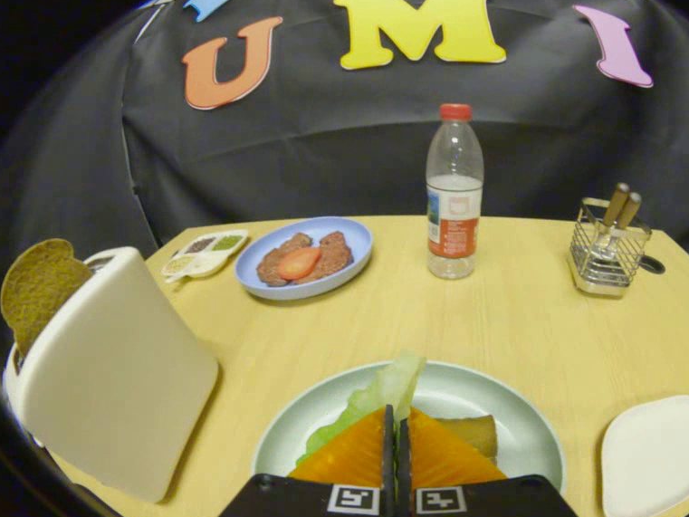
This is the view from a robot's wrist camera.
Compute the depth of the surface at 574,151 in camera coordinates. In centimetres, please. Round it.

about 47 centimetres

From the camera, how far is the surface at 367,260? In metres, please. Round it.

about 0.40 metres

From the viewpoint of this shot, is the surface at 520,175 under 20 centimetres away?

no

